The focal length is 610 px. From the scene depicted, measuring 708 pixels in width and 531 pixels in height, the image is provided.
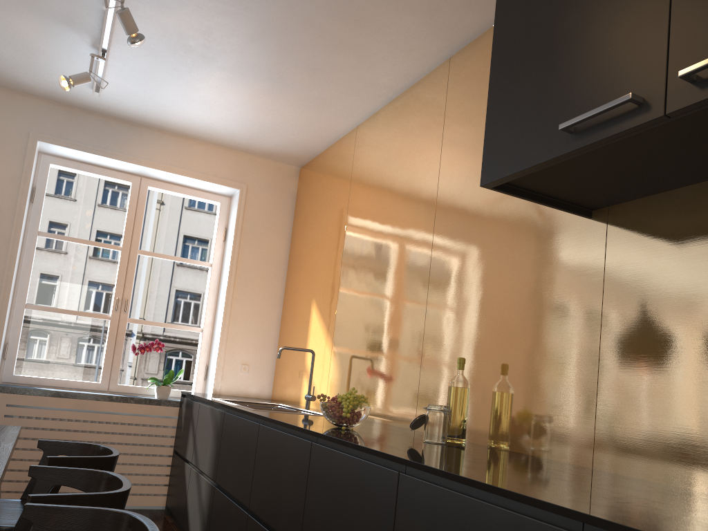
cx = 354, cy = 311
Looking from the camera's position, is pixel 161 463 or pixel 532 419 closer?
pixel 532 419

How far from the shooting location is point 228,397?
4.24 m

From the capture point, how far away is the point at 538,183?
1.92 m

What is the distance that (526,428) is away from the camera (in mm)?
2252

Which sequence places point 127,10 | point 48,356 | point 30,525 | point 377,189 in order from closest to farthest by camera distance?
point 30,525, point 127,10, point 377,189, point 48,356

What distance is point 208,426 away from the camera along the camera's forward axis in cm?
364

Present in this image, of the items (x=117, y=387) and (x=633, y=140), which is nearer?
(x=633, y=140)

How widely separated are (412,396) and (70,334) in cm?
5289

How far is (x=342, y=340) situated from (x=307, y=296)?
0.77 metres

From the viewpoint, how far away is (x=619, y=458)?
1876 mm

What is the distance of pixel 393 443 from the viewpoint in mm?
2079

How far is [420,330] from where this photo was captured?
3006 millimetres

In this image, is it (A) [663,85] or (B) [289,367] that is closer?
(A) [663,85]

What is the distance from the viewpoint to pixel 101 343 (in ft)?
167

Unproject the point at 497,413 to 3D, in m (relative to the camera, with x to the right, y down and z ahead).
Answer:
(0.57, 0.40, 2.41)

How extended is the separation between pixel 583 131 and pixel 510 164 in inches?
10.8

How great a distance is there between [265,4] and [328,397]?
1853mm

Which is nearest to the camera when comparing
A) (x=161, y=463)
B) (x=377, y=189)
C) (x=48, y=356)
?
(x=377, y=189)

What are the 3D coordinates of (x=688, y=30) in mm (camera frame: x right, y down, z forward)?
(726, -610, 1325)

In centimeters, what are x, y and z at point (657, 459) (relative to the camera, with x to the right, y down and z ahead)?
(87, 43, 176)

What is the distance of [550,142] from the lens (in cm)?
167

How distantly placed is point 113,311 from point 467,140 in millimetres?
2990

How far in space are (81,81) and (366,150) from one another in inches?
66.8
